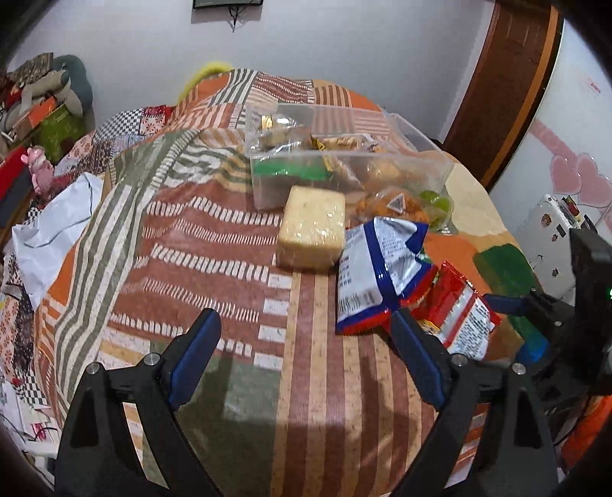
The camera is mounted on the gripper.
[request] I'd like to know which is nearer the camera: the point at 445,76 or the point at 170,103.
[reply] point at 170,103
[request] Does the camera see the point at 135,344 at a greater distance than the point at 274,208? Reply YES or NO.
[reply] NO.
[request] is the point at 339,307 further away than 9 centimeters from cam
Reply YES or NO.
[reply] YES.
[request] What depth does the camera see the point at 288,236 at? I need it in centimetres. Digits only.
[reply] 19.3
